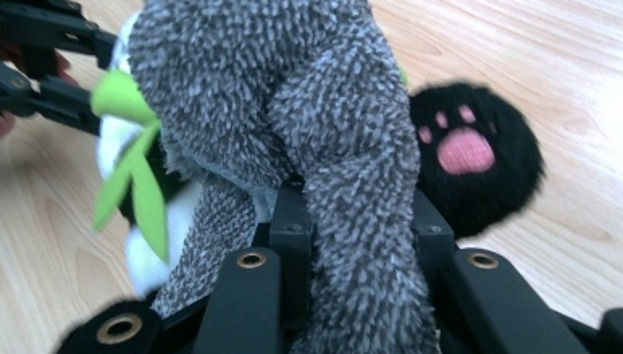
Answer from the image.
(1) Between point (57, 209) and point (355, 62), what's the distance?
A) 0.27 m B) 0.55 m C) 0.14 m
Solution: A)
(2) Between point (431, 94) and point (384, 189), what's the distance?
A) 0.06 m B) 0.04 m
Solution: A)
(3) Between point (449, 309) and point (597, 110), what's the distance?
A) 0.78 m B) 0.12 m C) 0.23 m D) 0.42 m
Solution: C)
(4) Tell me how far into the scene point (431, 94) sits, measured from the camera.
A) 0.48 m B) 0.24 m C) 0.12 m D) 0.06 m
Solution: C)
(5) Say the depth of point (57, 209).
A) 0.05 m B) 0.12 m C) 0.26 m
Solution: C)
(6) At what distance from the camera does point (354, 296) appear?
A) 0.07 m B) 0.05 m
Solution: A)
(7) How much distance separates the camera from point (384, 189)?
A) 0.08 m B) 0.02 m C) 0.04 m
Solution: A)
